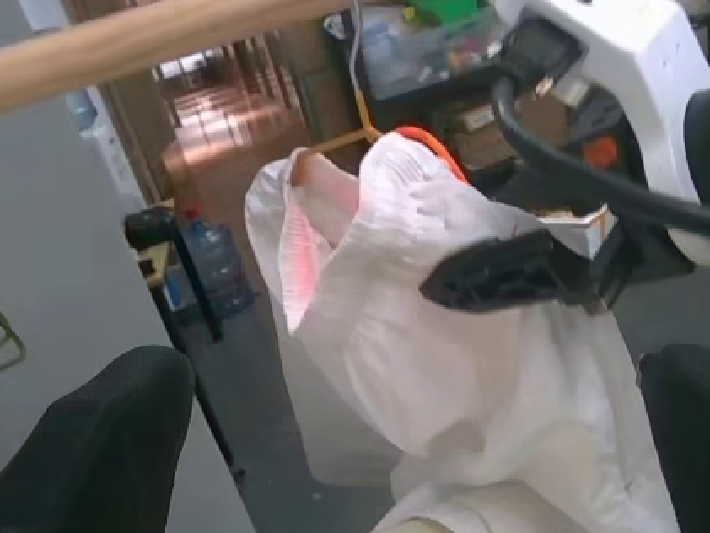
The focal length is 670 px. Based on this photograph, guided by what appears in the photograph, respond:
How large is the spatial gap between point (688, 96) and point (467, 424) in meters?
0.192

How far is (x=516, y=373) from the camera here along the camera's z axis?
0.999 ft

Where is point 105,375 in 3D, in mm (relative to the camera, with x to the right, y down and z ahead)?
(-33, 14, 86)

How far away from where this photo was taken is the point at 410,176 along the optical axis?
30.7cm

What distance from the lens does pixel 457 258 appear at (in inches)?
10.93

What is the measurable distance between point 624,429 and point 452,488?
120 millimetres

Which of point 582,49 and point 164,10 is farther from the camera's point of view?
point 164,10

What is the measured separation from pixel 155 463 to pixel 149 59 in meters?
0.241

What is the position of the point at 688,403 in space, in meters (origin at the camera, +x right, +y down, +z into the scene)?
(0.045, 0.018, 0.087)

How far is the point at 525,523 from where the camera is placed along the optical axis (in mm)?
356

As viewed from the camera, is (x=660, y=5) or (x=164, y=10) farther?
(x=164, y=10)

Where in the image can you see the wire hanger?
(356, 12)

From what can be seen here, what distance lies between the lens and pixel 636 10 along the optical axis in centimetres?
19.9

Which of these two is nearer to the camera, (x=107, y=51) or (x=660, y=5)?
(x=660, y=5)

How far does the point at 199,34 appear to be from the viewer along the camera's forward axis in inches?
11.22

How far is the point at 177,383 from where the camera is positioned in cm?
9.5

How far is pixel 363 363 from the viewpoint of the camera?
32.2cm

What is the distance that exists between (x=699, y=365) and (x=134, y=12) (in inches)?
10.58
